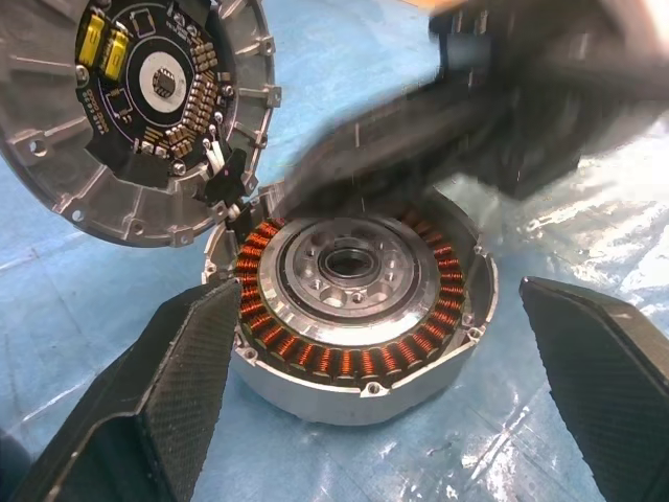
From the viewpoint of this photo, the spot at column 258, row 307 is 125 millimetres away.
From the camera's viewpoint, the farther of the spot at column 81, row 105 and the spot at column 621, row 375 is the spot at column 81, row 105.
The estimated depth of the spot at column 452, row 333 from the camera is 122 millimetres.
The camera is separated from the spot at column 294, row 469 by 115 millimetres.
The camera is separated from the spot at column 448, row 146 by 110 millimetres.
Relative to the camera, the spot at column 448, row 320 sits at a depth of 124 millimetres.
